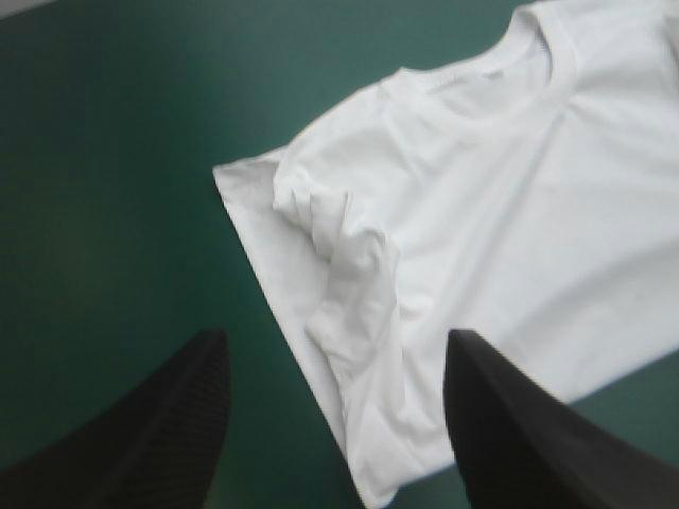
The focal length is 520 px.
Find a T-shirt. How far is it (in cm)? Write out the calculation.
Pixel: (491, 193)
Opposite edges: (421, 71), (587, 392)
Span in the image = √((587 − 421)² + (392 − 71)²) = 361 px
Real span ≈ 30.7 cm
Depth = focal length × real span ÷ span in the image = 520 × 30.7 ÷ 361 = 44.2 cm
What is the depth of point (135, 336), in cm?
42.0
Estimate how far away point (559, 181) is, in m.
0.443
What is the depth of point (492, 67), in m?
0.492
